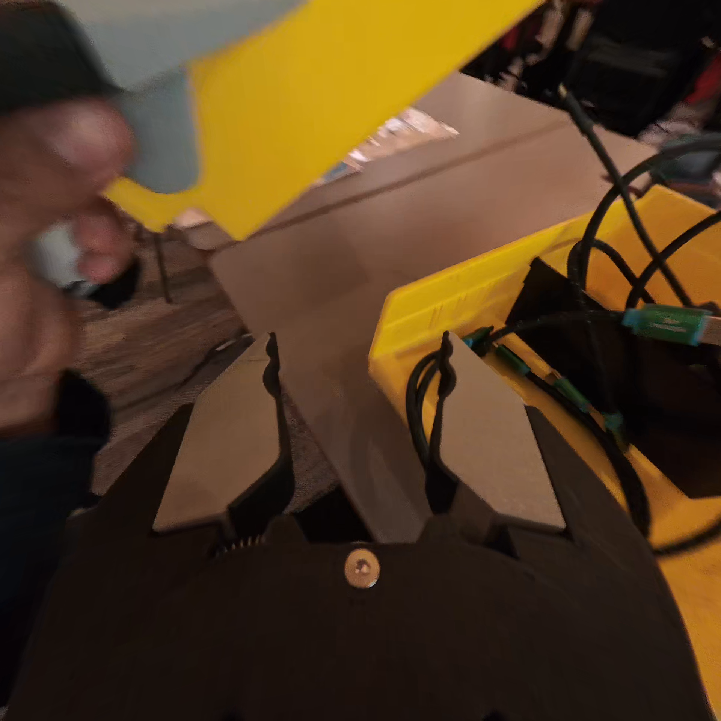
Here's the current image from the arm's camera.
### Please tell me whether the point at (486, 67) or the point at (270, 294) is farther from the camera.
My answer is the point at (486, 67).

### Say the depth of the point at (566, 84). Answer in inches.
Estimated at 66.0 inches.

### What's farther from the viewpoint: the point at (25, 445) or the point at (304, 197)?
The more distant is the point at (304, 197).

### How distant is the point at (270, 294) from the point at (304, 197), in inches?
roughly 7.7 inches

